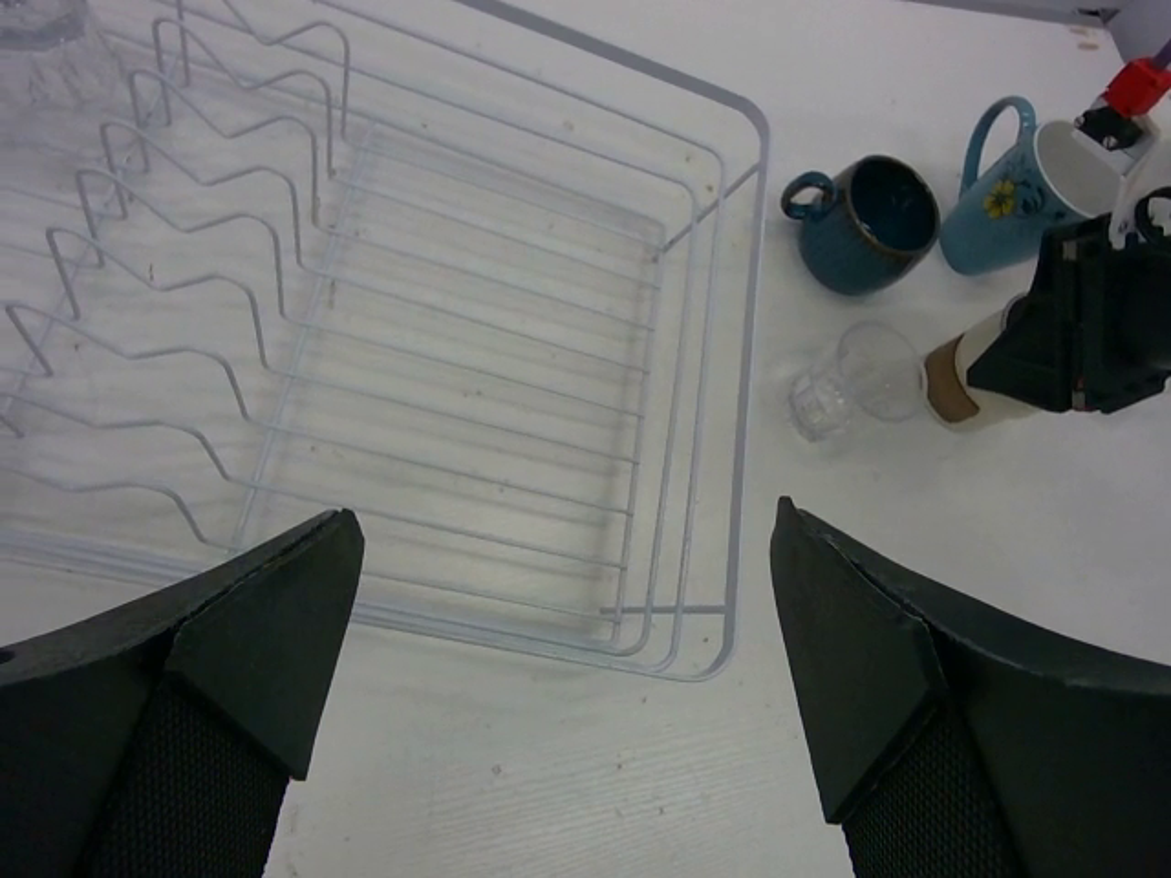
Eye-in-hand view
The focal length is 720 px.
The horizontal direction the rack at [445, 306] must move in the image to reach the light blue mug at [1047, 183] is right.
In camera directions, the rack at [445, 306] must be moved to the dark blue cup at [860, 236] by 260 millimetres right, 54 millimetres up and 43 millimetres forward.
